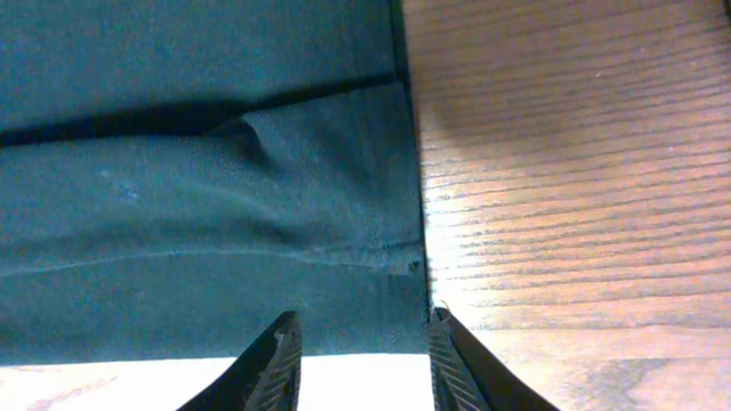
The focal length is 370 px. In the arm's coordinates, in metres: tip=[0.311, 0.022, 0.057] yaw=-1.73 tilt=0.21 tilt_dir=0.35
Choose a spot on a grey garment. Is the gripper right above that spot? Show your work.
Grey garment: at (178, 235)
Where the gripper would land: (379, 247)
Gap right in the picture: about -0.093 m
Gap up in the picture: about 0.000 m
Picture right, in the arm's axes = (cos(yaw), sin(yaw)) = (cos(-1.73), sin(-1.73)) = (-0.159, -0.987)
Picture up, in the arm's axes = (-sin(yaw), cos(yaw)) = (0.987, -0.159)
Move = gap right * picture right + gap up * picture up = -0.093 * (-0.159, -0.987) + 0.000 * (0.987, -0.159) = (0.015, 0.092) m
Target = tip + move = (0.311, 0.022) + (0.015, 0.092) = (0.326, 0.114) m
Length of the move = sqrt(0.015^2 + 0.092^2) = 0.093 m
Lined up (within 0.02 m)? 0.093 >= 0.02, so no
